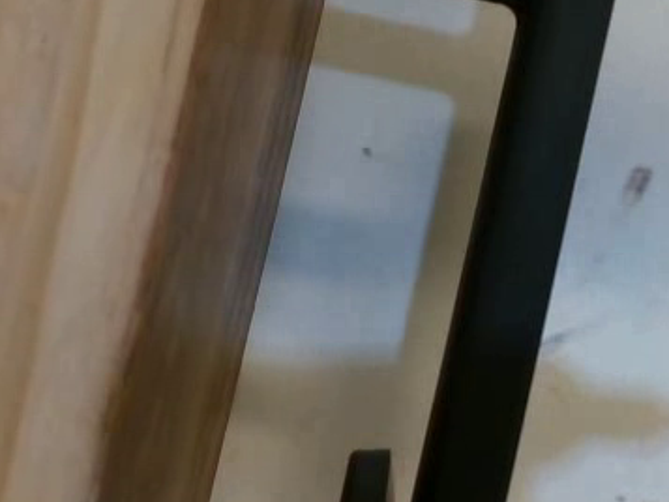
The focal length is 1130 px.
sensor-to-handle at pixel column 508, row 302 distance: 0.162 m
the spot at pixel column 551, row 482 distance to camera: 0.251 m
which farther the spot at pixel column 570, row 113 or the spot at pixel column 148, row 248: the spot at pixel column 570, row 113
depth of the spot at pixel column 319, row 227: 0.265 m
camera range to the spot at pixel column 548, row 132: 0.161 m
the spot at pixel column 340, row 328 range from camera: 0.261 m
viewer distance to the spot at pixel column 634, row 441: 0.251 m
